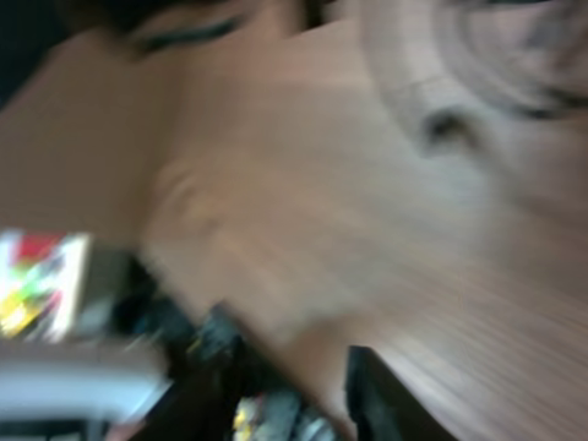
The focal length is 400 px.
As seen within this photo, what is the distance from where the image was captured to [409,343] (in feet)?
1.200

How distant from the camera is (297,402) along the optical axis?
0.444 m

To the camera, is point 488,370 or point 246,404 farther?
point 246,404

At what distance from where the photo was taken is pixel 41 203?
79.5 cm

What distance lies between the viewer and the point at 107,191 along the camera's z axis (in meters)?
0.866

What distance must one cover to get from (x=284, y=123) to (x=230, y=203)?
0.542ft

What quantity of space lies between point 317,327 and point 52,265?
1.933m

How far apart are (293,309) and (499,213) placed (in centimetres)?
27.1

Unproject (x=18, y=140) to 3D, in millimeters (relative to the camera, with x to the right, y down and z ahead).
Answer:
(-518, -151, 746)

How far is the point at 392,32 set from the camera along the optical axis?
413 millimetres

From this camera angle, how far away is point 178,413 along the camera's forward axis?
6.3 cm

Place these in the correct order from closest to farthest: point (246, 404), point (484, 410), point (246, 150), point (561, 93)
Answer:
1. point (561, 93)
2. point (484, 410)
3. point (246, 404)
4. point (246, 150)

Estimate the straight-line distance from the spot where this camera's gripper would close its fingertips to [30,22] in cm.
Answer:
19.0

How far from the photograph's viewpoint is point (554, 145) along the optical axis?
28.8cm

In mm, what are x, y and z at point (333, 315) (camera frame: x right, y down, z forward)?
(45, 106, 443)

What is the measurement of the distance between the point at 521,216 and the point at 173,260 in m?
0.641

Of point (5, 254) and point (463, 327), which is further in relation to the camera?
point (5, 254)

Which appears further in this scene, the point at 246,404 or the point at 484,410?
the point at 246,404

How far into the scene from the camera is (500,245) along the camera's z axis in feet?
1.023

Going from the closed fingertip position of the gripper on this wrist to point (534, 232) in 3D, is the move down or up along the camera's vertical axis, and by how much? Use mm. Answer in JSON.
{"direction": "up", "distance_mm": 26}

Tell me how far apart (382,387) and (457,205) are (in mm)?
297

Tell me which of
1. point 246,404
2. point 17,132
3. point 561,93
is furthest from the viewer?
point 17,132

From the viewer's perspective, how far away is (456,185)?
1.129 feet

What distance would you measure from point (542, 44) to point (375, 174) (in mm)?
178

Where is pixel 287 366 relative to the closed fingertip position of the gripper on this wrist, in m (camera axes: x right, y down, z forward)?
(-0.009, 0.149, 0.402)

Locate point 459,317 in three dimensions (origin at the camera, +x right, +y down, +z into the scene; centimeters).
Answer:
(14.0, 8.2, 33.2)

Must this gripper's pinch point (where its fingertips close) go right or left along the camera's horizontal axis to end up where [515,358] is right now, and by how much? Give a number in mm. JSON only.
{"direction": "right", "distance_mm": 166}
